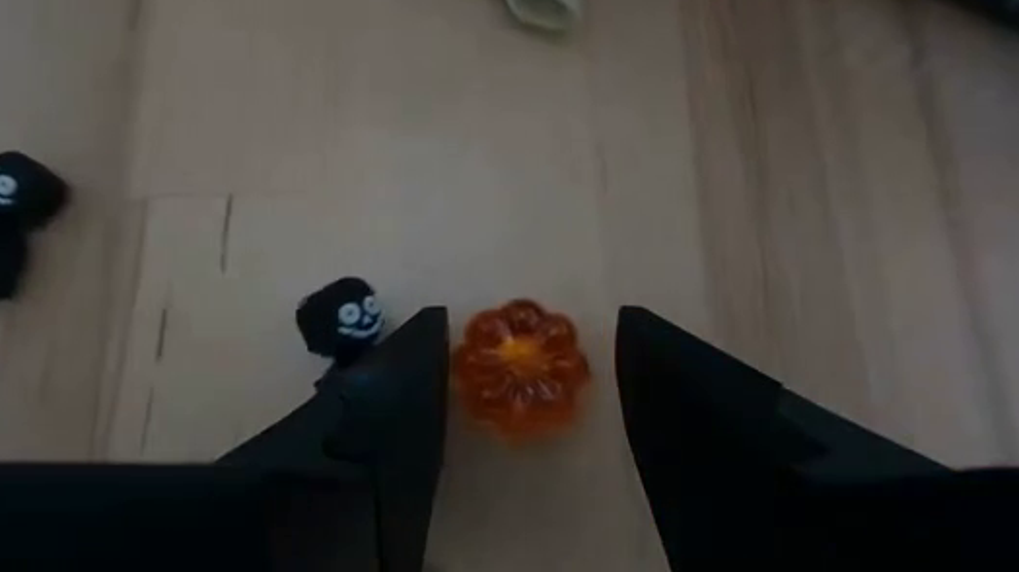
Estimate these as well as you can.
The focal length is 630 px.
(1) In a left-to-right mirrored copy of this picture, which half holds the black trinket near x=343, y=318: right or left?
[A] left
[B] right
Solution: B
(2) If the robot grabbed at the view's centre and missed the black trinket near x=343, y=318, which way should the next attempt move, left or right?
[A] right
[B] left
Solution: B
